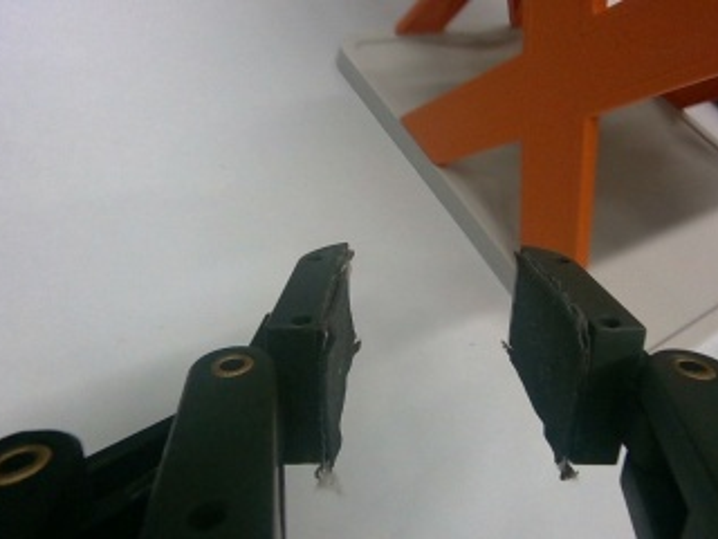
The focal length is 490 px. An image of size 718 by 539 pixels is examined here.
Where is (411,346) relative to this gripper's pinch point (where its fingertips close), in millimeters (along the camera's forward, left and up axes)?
(85, -5, -24)

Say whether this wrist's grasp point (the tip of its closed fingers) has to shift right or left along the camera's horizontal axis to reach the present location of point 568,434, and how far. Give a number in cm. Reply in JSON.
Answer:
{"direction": "right", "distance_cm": 1.8}

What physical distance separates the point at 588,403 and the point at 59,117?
25.3 centimetres

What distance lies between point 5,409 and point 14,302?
40 millimetres

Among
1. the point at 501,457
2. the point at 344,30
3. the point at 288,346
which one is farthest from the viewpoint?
the point at 344,30

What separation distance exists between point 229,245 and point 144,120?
0.087 meters

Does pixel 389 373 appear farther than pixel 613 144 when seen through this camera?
No

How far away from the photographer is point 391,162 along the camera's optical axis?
0.262 metres

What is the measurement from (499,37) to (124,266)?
306mm

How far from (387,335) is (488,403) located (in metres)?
0.048

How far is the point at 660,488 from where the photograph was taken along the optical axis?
6.5 cm

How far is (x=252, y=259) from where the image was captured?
208 millimetres

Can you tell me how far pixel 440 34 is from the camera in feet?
1.101

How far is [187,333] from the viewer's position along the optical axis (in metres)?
0.183

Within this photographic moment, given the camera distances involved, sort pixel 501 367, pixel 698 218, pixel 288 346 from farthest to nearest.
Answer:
pixel 698 218, pixel 501 367, pixel 288 346

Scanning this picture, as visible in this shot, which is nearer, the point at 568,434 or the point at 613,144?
the point at 568,434

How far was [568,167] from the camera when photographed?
180mm

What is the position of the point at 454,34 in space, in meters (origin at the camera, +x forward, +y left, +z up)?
(0.340, -0.068, 0.166)

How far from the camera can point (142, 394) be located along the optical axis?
168mm

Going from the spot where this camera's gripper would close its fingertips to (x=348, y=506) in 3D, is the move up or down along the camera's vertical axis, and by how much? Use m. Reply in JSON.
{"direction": "down", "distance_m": 0.070}

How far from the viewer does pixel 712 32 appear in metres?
0.130

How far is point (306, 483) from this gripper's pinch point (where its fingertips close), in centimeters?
8.5

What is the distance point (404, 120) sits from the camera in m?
0.259

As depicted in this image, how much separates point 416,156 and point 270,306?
4.63 inches

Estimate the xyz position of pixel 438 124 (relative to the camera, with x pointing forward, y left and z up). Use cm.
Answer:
(23.7, -3.9, 7.1)

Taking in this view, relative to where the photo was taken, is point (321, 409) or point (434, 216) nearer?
point (321, 409)

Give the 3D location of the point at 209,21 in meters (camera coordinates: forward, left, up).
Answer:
(0.306, 0.092, 0.154)
